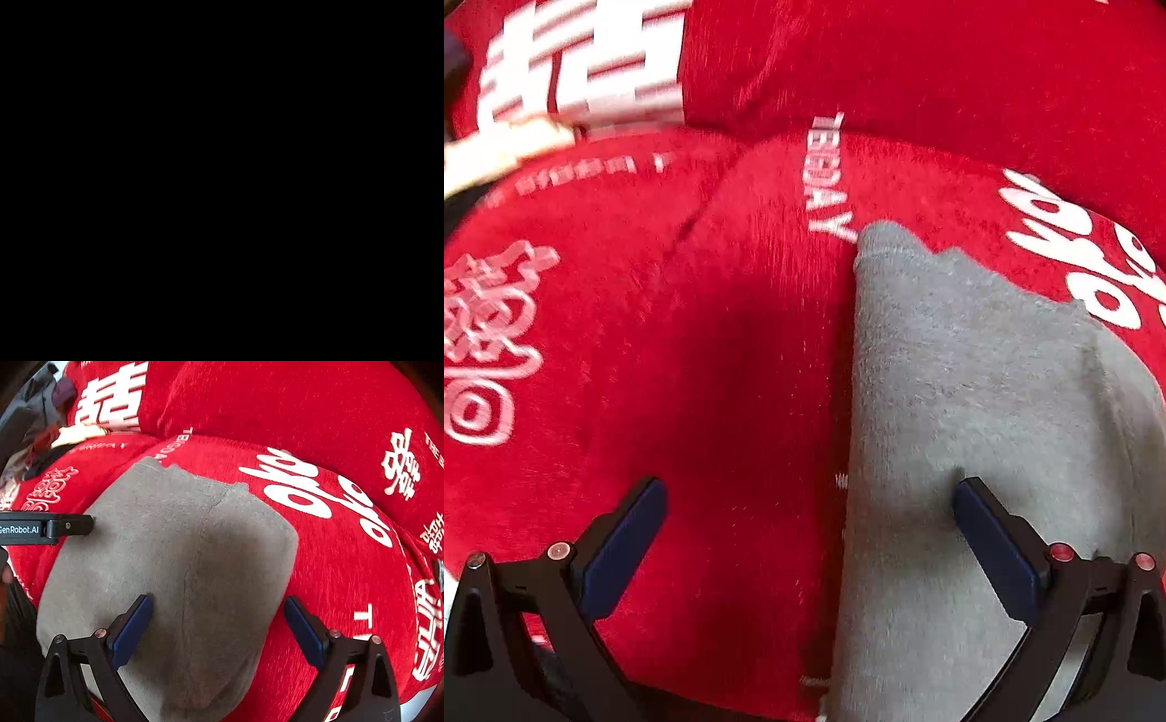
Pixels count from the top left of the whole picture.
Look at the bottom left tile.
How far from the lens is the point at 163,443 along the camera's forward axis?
0.350m

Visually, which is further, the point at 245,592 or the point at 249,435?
the point at 249,435

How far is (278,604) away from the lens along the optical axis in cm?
11.0

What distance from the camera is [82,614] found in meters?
0.093

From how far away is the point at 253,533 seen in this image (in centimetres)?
13.6

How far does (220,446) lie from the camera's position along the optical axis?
0.329 metres

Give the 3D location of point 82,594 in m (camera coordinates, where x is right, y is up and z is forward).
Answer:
(-0.108, -0.035, 0.101)

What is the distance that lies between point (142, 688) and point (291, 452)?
452 millimetres

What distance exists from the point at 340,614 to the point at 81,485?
0.485m

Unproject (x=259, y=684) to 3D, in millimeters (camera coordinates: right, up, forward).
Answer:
(36, -117, 112)

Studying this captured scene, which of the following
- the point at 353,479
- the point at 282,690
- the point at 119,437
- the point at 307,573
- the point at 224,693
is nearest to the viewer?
the point at 224,693

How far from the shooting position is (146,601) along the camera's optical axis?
3.84 inches

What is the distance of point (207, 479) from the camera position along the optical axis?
0.612 ft

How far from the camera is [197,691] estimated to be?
78mm

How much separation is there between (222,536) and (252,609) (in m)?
0.059

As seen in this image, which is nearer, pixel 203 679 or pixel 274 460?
pixel 203 679

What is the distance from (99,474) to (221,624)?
0.384 meters
